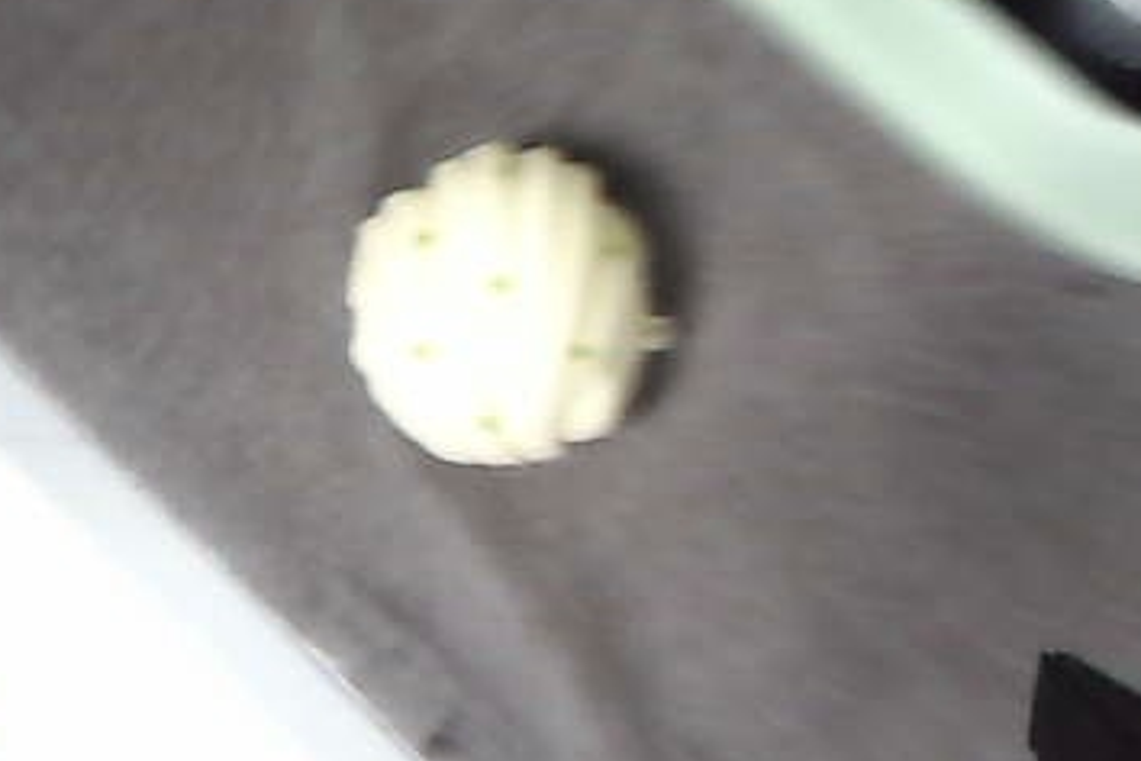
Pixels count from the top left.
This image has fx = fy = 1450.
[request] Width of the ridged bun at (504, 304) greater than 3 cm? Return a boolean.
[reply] True
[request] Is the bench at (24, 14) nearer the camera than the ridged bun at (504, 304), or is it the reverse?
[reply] The ridged bun
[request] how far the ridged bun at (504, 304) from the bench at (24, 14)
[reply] 12.4 cm
